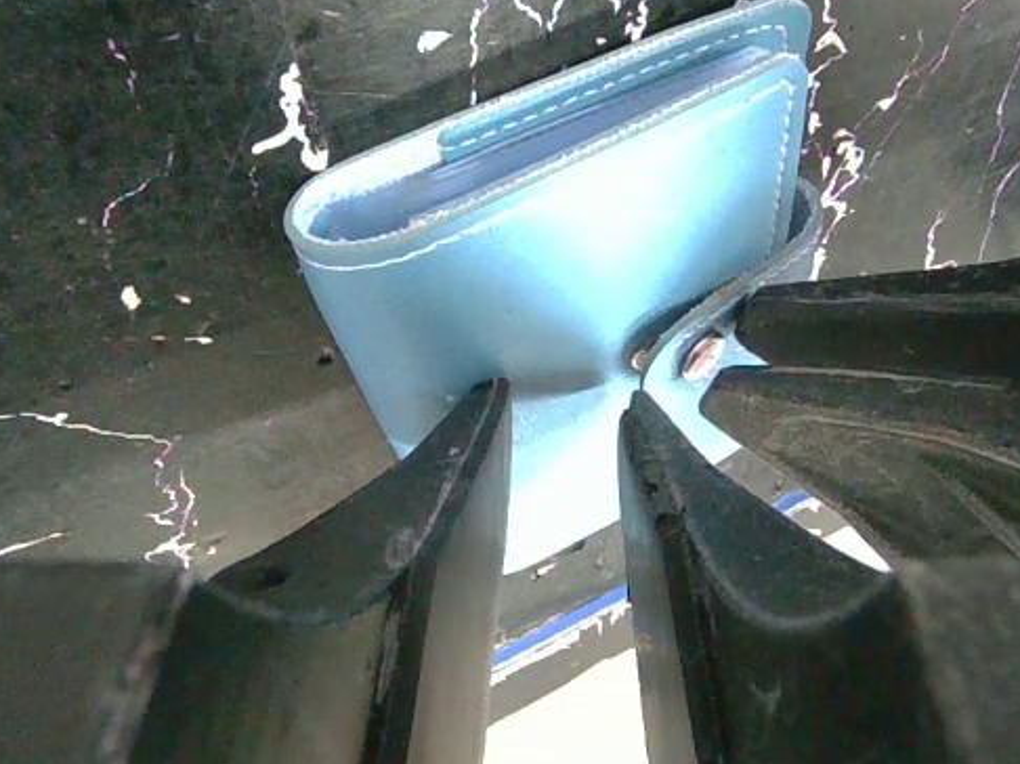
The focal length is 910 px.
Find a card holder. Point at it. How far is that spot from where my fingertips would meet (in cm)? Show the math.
Where the fingertips would meet: at (556, 394), depth ≈ 14.9 cm
Card holder: at (511, 244), depth ≈ 11.9 cm
Ahead = object depth - fingertip depth = 11.9 - 14.9 = -3.0 cm
Right of the fingertips ≈ -0.5 cm
Down from the fingertips ≈ -2.3 cm
Straight-line distance = sqrt(ahead^2 + right^2 + down^2) = sqrt((-3.0)^2 + (-0.5)^2 + (-2.3)^2) = 3.8 cm
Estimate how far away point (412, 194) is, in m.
0.12
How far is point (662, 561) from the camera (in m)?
0.09
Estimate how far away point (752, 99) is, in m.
0.12
